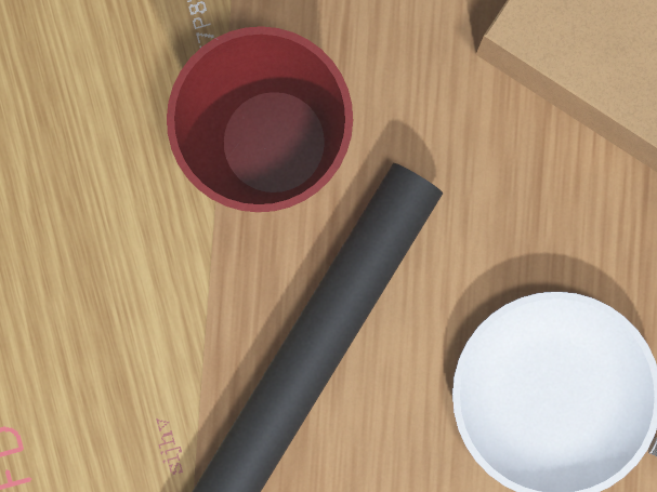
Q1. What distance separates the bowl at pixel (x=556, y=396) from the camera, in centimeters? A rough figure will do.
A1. 57 cm

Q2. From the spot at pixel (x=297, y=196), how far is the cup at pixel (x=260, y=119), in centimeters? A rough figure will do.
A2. 9 cm

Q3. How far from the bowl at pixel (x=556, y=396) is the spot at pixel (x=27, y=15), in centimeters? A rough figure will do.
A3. 29 cm

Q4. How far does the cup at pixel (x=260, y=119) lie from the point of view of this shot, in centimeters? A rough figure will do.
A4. 58 cm

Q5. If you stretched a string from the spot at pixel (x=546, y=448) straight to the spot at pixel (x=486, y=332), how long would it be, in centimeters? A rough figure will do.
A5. 6 cm

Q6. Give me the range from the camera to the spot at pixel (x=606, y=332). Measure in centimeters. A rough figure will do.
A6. 56 cm

